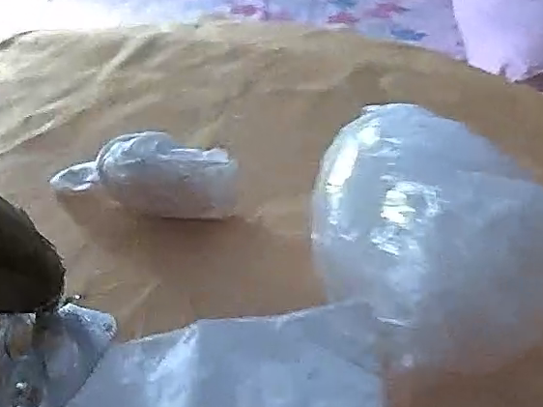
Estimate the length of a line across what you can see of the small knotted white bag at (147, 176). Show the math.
True size ≈ 2.9 cm
Edges: (138, 212), (160, 132)
Apparent size = √((160 − 138)² + (212 − 132)²) = 83 px
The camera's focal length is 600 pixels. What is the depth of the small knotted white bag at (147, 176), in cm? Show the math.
Distance from the camera = focal length × true size ÷ apparent size = 600 × 2.9 ÷ 83 = 21.0 cm
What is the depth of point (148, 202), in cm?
20.3
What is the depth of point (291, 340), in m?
0.141
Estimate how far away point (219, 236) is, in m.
0.208
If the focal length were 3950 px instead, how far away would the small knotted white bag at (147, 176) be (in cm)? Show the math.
Distance from the camera = focal length × true size ÷ apparent size = 3950 × 2.9 ÷ 83 = 138.0 cm
